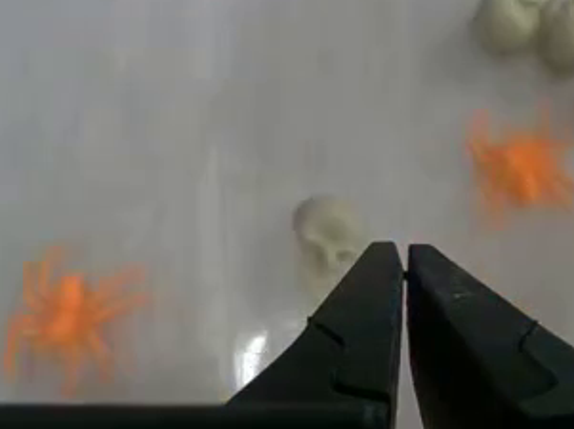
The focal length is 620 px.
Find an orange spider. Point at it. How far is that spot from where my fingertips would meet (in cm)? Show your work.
Where the fingertips would meet: pixel (415, 279), depth ≈ 10.9 cm
Orange spider: pixel (525, 180), depth ≈ 15.1 cm
Ahead = object depth − fingertip depth = 15.1 − 10.9 = 4.2 cm
Right of the fingertips ≈ 3.1 cm
Down from the fingertips ≈ -1.7 cm
Distance = √(ahead² + right² + down²) = √(4.2² + 3.1² + (-1.7)²) = 5.5 cm
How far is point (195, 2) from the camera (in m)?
0.168
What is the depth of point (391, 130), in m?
0.156
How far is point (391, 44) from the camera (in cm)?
16.3
